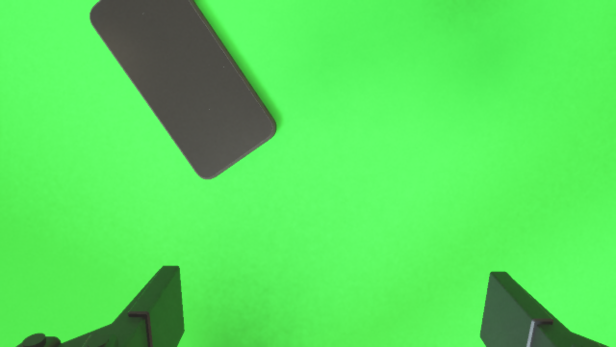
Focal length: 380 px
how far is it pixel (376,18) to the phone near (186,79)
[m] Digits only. 0.143
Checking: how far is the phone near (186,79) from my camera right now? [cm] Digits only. 28.0
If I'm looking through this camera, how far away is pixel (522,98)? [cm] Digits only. 25.7
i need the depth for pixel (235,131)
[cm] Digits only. 28.2
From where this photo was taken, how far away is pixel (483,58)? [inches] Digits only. 10.1
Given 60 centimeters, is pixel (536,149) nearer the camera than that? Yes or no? yes
